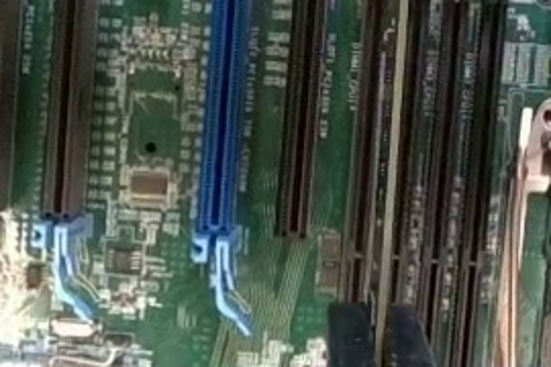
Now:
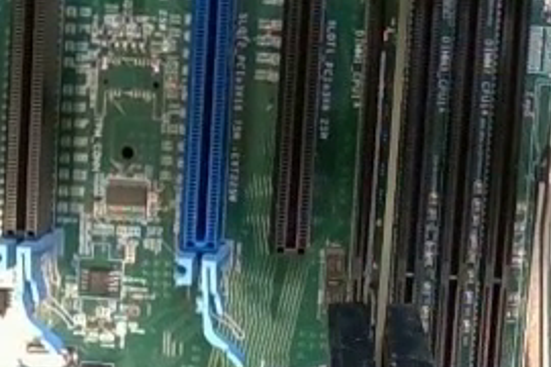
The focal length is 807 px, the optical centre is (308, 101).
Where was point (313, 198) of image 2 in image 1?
[313, 190]
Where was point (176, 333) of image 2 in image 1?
[190, 307]
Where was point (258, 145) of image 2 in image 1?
[265, 142]
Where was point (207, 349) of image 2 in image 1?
[217, 322]
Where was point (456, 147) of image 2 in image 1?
[438, 147]
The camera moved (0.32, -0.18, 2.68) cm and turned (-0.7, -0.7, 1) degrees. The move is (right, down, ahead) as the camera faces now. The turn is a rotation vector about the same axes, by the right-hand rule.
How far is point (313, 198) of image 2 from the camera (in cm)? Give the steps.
Match in image 1: (313, 190)
Lens distortion: small
Without the rotation = (313, 190) rotated by (0.7, 0.7, -1) degrees = (324, 180)
Shift in y = 180 - 198 = -18 px
Pixels from centre = 180 - 101 = 79 px
Depth = (focal length * move down - pixels from centre * move ahead) / shift = (807 * (-0.18) - 79 * 2.68) / (-18) = (-145.26 - 211.72) / (-18) = -356.98 / (-18) = 19.8 cm
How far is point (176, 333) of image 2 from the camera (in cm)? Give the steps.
Match in image 1: (190, 307)
Lens distortion: small
Without the rotation = (190, 307) rotated by (0.7, 0.7, -1) degrees = (204, 298)
Shift in y = 298 - 333 = -35 px
Pixels from centre = 298 - 101 = 197 px
Depth = (focal length * move down - pixels from centre * move ahead) / shift = (807 * (-0.18) - 197 * 2.68) / (-35) = (-145.26 - 527.96) / (-35) = -673.22 / (-35) = 19.2 cm
